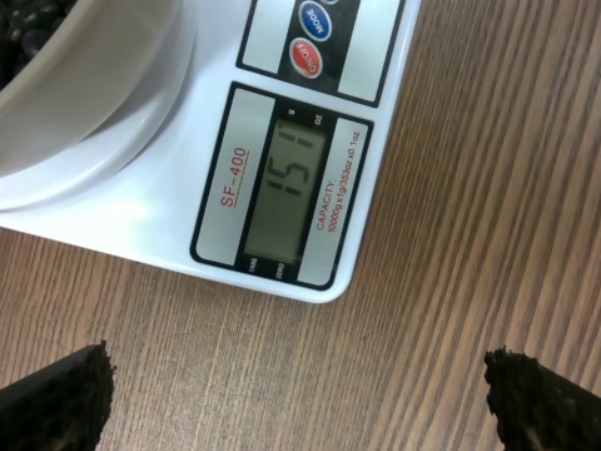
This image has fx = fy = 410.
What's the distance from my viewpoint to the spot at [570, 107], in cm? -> About 16.8 centimeters
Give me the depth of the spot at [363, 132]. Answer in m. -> About 0.155 meters
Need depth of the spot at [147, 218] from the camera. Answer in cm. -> About 15.1 centimeters
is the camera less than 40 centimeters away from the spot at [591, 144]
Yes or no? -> Yes
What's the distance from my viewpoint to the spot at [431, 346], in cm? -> About 17.3 centimeters
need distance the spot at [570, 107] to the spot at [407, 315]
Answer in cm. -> About 11.2 centimeters
